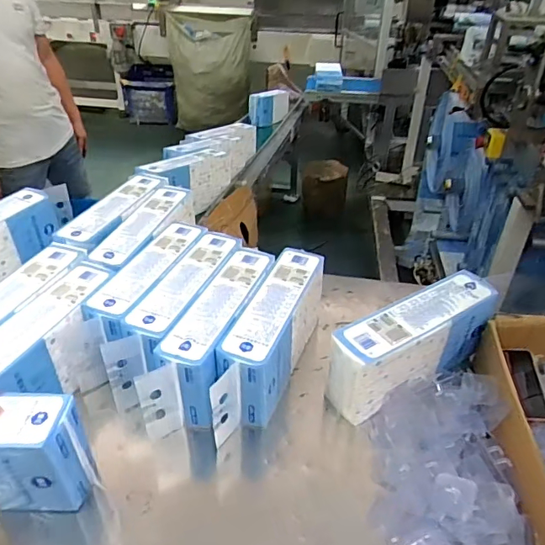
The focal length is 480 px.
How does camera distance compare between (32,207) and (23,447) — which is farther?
(32,207)

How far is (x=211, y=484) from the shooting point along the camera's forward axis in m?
0.86

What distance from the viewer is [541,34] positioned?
3.531ft

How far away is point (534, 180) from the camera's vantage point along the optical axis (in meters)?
1.11

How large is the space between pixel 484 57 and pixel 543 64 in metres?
0.56

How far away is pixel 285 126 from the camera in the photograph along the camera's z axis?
220.1cm

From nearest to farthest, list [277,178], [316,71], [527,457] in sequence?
[527,457]
[316,71]
[277,178]

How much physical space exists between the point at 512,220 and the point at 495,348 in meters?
0.49

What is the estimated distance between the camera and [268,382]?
0.78 meters

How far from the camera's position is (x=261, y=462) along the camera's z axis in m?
0.85

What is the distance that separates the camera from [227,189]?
1411 millimetres

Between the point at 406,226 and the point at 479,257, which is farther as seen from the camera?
the point at 406,226

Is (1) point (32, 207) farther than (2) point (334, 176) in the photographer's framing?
No

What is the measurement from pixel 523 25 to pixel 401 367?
1.03m

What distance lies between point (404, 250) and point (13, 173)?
1.69 metres

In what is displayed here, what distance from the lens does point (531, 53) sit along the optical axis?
1.09 m

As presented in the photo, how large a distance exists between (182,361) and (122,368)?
145mm

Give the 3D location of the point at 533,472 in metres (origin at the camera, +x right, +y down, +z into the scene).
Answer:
(0.363, 0.277, 0.666)

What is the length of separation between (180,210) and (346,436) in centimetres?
60.1

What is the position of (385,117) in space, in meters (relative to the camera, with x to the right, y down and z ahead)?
(0.609, -0.835, 2.580)

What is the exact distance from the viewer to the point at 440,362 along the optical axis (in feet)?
2.86

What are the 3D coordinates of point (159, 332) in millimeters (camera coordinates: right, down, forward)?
(-185, 98, 782)

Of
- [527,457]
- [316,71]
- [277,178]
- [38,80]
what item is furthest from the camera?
[277,178]
